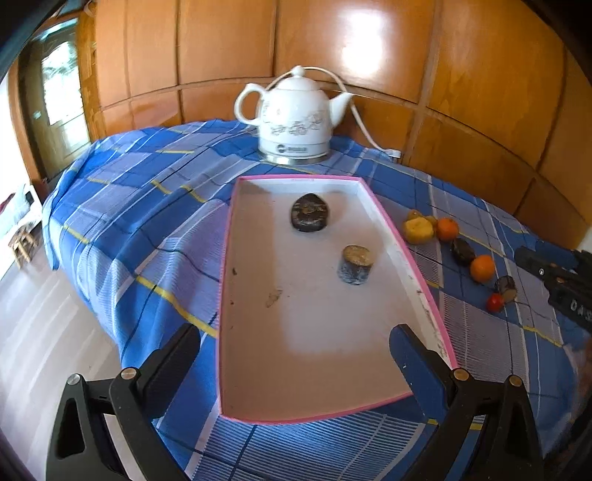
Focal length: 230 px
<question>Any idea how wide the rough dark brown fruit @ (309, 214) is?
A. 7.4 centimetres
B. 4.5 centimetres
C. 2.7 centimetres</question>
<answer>B. 4.5 centimetres</answer>
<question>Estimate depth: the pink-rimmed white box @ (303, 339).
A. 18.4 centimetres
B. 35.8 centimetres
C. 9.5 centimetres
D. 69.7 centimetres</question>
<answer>A. 18.4 centimetres</answer>
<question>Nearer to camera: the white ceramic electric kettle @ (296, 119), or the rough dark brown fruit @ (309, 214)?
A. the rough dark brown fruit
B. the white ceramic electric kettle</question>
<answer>A. the rough dark brown fruit</answer>
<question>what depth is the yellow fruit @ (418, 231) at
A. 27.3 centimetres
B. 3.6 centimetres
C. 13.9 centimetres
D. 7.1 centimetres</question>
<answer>A. 27.3 centimetres</answer>
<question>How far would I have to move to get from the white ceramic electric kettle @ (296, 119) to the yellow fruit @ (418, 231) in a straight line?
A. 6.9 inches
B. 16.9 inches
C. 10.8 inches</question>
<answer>C. 10.8 inches</answer>
